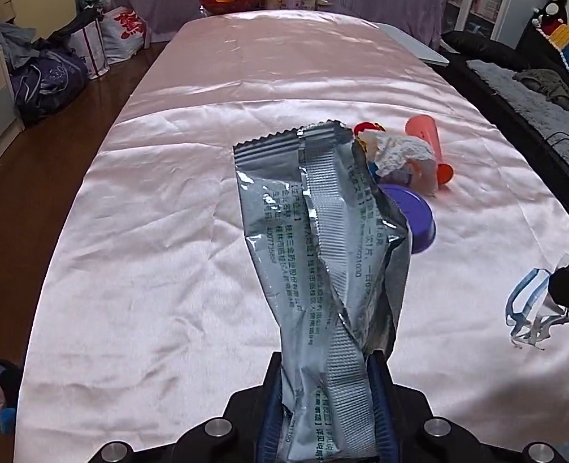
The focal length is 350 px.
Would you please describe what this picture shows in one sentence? A dark gripper holds up a crumpled silver wrapper over a surface covered in pale pinkish cloth, with a round purple object, a reddish cylindrical item and some crumpled plastic behind it.
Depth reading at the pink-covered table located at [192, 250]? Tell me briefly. Roughly 10.1in from the viewpoint.
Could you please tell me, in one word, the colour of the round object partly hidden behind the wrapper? Purple
